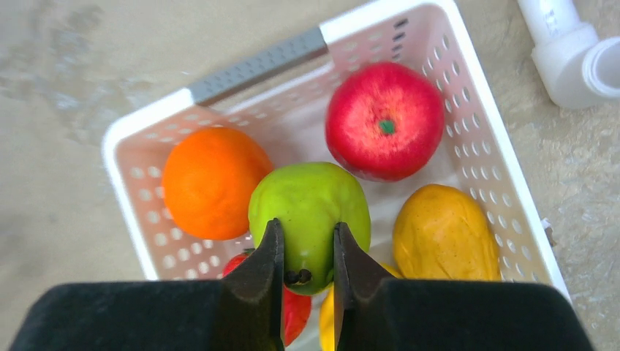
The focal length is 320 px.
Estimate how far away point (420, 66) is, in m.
0.222
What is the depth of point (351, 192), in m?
0.166
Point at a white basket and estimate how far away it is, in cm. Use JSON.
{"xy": [409, 32], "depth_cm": 18.3}
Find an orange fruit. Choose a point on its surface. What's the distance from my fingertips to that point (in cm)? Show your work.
Where the fingertips would meet: pixel (311, 236), depth ≈ 14.8 cm
Orange fruit: pixel (218, 164), depth ≈ 18.7 cm
Ahead = object depth - fingertip depth = 18.7 - 14.8 = 3.9 cm
Right of the fingertips ≈ -5.6 cm
Down from the fingertips ≈ -3.5 cm
Distance = √(ahead² + right² + down²) = √(3.9² + (-5.6)² + (-3.5)²) = 7.7 cm
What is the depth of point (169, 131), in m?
0.199
